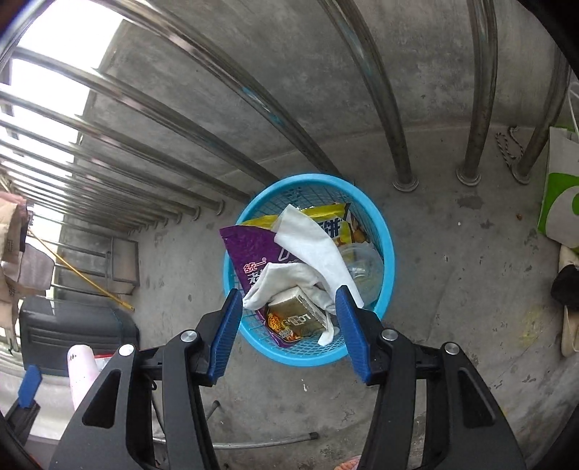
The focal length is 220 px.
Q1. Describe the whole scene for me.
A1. A round blue basket sits on a grey concrete floor, holding crumpled white tissues, purple and yellow wrappers, a small box and a clear plastic container. Curved metal bars stand behind it against a bare grey wall, and black gripper fingers reach in from the bottom. Bits of other stuff show at the left and right edges, including a green and white bag.

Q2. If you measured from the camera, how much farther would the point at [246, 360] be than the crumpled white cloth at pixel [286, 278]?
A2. 25.8 centimetres

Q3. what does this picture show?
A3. A black gripper over a blue basket of wrappers and used tissues on a concrete floor, next to some metal bars.

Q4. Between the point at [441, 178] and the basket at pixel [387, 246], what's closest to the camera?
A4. the basket at pixel [387, 246]

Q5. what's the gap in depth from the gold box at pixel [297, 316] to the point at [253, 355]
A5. 23.5 centimetres

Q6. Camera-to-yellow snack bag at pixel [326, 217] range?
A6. 27.5 centimetres

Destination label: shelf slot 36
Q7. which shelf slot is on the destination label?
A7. It's shelf slot 36.

